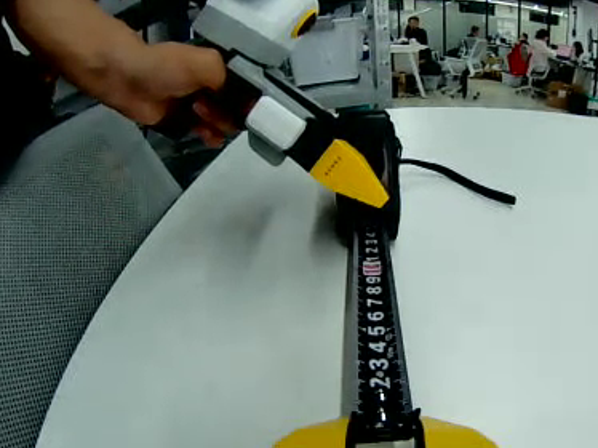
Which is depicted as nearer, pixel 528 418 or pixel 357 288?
pixel 528 418

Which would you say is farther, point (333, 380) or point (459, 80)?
point (459, 80)

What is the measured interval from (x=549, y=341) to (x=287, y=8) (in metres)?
0.258

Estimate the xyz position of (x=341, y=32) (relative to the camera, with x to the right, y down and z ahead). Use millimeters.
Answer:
(112, -719, 1122)

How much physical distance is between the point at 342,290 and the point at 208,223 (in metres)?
0.171

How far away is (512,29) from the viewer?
14.350 feet

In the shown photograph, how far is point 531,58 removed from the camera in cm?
359.2

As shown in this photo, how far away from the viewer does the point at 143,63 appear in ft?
0.629

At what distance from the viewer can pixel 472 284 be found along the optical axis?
185 millimetres

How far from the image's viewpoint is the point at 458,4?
4601mm

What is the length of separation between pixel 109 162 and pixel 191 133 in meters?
0.149

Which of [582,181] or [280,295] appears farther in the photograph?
[582,181]

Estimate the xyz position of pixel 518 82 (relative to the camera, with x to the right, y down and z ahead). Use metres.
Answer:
(3.086, -2.262, 3.960)

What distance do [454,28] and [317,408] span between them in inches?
249.52

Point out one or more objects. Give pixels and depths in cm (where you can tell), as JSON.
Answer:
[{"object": "grey mesh chair", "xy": [15, 344]}, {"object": "dark blade", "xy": [376, 332], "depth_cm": 14.6}, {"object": "case", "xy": [370, 221], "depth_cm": 22.4}]

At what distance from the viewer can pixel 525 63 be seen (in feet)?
12.294

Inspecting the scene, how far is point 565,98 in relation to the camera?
3.165 metres

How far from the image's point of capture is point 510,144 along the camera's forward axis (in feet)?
1.230
